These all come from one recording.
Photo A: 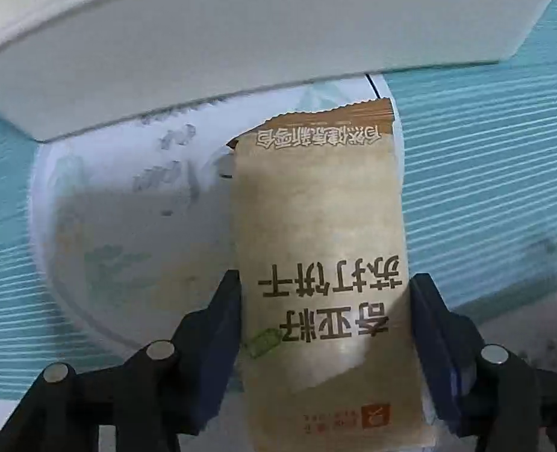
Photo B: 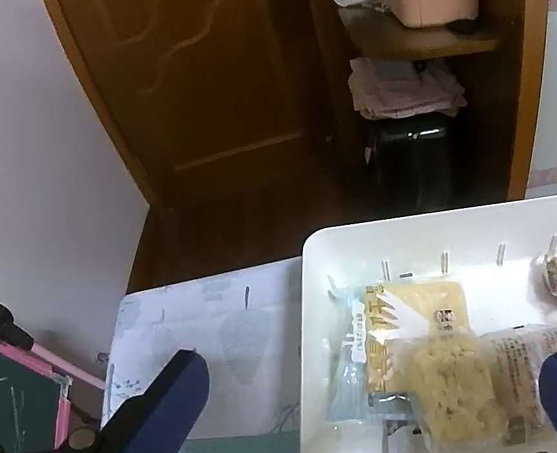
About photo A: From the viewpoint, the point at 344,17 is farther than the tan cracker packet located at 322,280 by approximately 2.5cm.
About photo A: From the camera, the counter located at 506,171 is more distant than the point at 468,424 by 10.2cm.
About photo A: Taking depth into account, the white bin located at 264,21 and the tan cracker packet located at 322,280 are 11.2cm apart.
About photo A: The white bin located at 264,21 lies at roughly 14.5cm from the camera.
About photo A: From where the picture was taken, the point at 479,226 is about 16.2cm away.
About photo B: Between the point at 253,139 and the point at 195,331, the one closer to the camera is the point at 195,331.
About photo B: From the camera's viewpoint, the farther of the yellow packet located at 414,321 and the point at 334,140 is the point at 334,140.
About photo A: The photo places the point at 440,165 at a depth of 17.3cm.
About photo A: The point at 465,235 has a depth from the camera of 16.2cm.
